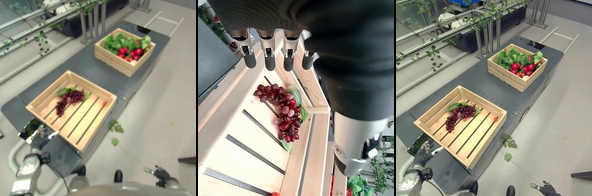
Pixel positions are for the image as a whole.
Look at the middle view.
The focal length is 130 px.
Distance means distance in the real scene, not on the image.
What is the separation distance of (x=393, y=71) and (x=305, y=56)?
13.2 centimetres

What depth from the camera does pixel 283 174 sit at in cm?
41.6

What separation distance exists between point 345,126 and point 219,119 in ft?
0.592

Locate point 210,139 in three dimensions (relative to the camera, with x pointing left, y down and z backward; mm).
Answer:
(112, 55, -157)

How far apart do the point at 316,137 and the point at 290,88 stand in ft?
0.699

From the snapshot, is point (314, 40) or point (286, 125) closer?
point (314, 40)

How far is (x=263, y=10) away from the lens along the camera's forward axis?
6.4cm

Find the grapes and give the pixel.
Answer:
(284,109)

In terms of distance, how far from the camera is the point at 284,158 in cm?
42.8

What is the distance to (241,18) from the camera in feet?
0.237

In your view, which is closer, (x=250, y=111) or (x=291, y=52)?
(x=291, y=52)

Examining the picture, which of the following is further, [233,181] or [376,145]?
[233,181]

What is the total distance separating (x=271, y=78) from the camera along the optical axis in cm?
43.8

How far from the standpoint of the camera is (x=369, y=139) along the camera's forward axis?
76mm

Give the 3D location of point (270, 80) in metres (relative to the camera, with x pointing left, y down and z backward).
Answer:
(0.088, -0.057, -0.428)

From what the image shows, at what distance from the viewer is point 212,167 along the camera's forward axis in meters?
0.232

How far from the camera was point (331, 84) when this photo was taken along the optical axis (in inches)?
2.64

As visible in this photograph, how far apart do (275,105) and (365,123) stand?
0.372 meters
